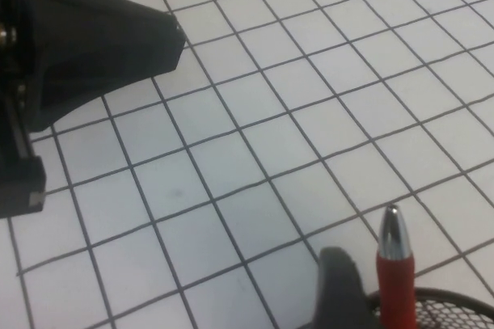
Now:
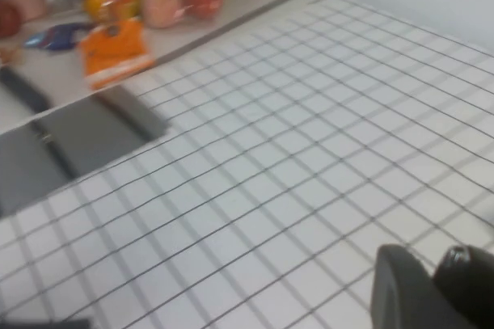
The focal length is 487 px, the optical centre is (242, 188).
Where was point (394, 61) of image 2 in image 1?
out of view
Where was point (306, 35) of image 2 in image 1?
out of view
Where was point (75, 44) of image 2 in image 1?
out of view
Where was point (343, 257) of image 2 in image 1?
[458, 73]
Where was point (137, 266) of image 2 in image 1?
[193, 36]
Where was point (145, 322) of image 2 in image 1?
[200, 99]
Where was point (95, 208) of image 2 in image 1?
out of view
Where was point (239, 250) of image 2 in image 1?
[325, 43]
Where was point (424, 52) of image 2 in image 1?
out of view
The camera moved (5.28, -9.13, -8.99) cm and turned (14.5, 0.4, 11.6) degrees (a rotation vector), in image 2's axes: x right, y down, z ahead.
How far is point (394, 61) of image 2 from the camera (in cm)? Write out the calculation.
Match in image 1: out of view, so can't triangulate
Estimated depth ≈ 75.5 cm
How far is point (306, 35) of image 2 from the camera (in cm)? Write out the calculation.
Match in image 1: out of view, so can't triangulate
Estimated depth ≈ 85.6 cm
